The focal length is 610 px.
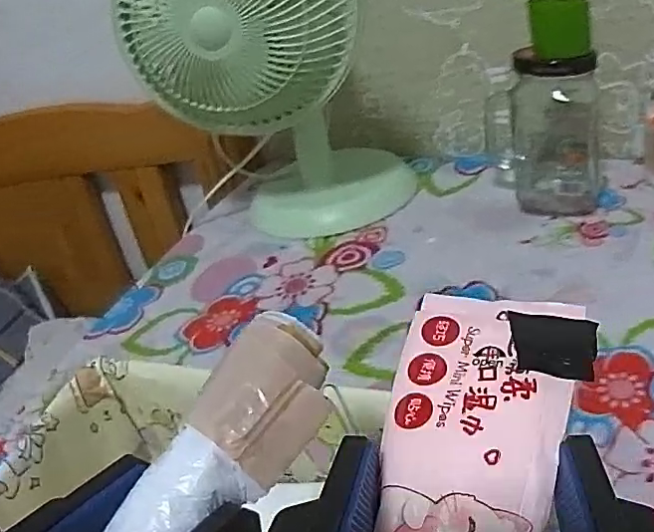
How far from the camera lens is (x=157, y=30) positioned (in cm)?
46.2

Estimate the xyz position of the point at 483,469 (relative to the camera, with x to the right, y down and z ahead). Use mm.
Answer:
(29, 40, 112)

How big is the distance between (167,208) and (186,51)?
405 mm

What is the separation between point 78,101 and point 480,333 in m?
0.86

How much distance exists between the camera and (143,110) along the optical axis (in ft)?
2.50

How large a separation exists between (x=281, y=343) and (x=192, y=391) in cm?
13.4

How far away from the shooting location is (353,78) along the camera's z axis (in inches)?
26.50

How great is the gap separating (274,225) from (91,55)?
437 mm

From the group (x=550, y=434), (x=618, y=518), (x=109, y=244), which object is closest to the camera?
(x=618, y=518)

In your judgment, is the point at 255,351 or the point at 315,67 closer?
the point at 255,351

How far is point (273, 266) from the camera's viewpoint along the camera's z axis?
539 millimetres

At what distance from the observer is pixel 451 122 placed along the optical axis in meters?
0.65

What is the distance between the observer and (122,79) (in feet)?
2.59

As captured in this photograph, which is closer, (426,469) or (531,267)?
(426,469)

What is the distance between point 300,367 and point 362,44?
0.57m

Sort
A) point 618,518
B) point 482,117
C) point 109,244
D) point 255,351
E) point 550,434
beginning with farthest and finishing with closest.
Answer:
point 109,244
point 482,117
point 255,351
point 550,434
point 618,518

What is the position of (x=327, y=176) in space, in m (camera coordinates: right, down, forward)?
(0.000, -0.088, 0.606)

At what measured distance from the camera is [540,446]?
11.1 centimetres

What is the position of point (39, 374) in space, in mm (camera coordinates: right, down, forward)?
(-336, 115, 642)

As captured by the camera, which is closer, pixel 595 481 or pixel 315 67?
pixel 595 481

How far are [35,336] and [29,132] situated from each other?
325 mm

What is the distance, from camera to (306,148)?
0.60m

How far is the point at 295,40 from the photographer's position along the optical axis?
442 millimetres
